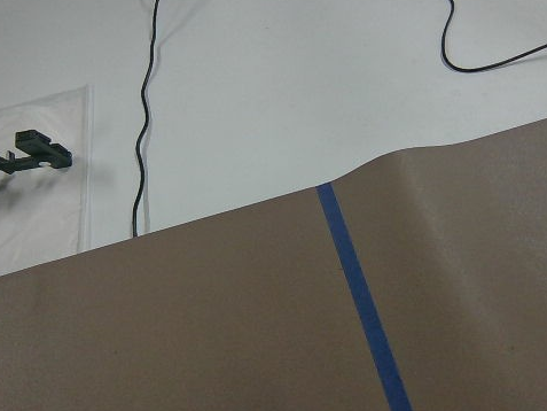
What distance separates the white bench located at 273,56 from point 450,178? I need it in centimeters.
32.5 cm

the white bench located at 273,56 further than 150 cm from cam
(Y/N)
N

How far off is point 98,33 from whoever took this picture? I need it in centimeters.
68.3 cm

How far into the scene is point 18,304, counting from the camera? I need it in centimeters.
34.1 cm

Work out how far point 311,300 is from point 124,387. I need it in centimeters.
11.3 cm

